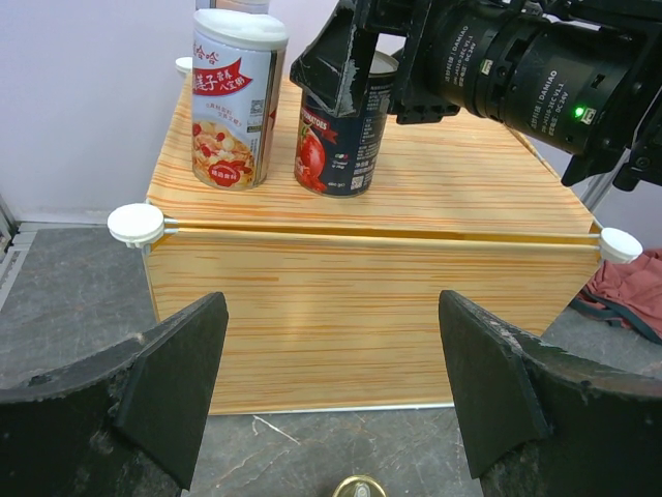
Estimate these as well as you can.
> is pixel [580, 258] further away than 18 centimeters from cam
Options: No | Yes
Yes
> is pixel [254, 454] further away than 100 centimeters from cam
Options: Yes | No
No
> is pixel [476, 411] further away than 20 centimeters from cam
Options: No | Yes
No
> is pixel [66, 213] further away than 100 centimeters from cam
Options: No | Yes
No
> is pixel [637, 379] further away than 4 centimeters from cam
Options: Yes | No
Yes
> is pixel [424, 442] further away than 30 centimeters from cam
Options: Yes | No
Yes
